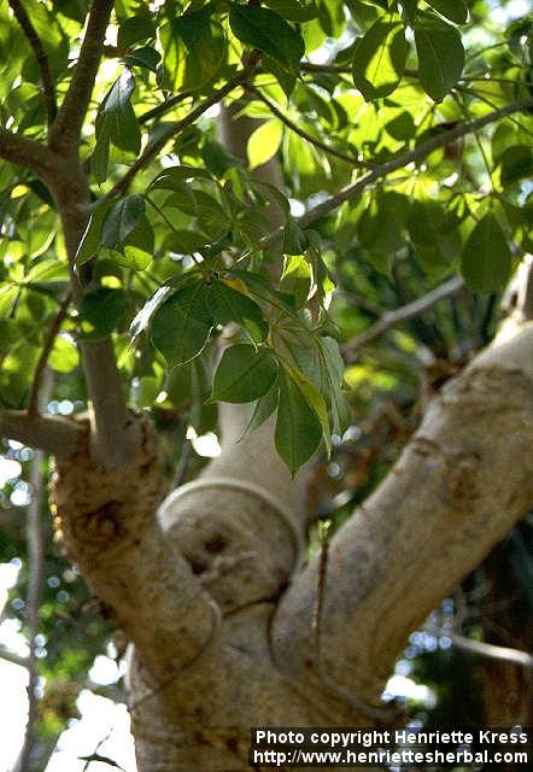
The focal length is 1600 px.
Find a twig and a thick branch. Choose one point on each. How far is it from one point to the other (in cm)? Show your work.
Twig: at (318, 659), depth ≈ 205.4 cm
Thick branch: at (94, 352), depth ≈ 180.0 cm
Difference across the image ≈ 46.8 cm
Depth difference = 205.4 − 180.0 = 25.4 cm
Straight-line distance = √(difference across the image² + depth difference²) = √(46.8² + 25.4²) = 53.2 cm
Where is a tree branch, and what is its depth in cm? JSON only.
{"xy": [181, 127], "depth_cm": 159.2}
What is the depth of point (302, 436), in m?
1.469
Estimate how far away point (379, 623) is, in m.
2.109
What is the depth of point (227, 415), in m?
2.415
